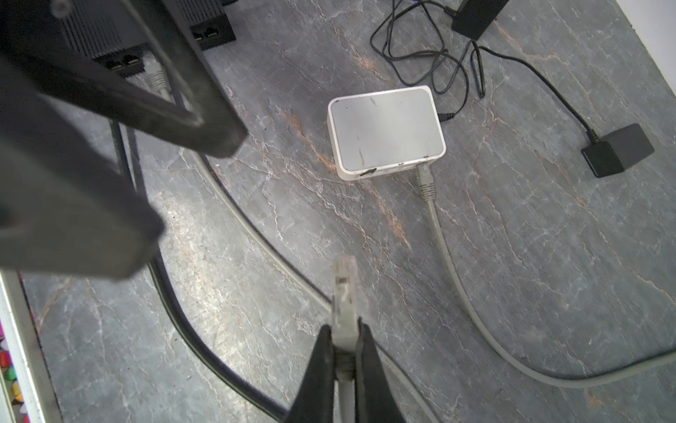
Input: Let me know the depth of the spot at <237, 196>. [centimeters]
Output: Looks like 21.6 centimeters.
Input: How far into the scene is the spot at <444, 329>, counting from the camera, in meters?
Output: Looks like 0.219 meters.
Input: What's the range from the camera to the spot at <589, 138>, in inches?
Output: Looks like 10.4 inches.
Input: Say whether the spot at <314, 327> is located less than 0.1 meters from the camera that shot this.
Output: No
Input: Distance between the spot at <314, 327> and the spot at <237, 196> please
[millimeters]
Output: My estimate is 129 millimeters.
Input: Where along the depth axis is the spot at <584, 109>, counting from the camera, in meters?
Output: Its depth is about 0.280 meters.
